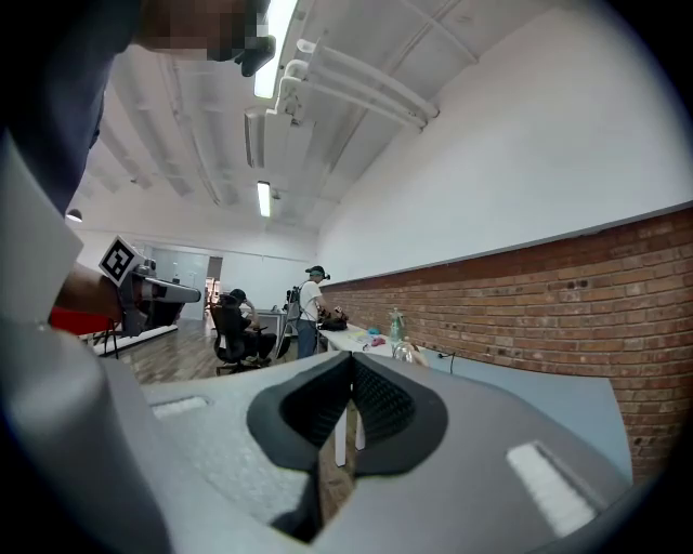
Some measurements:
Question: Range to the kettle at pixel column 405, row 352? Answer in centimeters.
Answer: roughly 62.9 cm

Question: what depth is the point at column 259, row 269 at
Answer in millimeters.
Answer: roughly 3583 mm

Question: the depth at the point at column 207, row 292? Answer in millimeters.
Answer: roughly 3487 mm

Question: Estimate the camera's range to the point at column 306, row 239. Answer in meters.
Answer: roughly 4.040 m

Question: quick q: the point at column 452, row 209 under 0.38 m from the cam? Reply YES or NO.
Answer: NO

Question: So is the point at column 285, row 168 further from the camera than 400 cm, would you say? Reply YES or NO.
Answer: NO

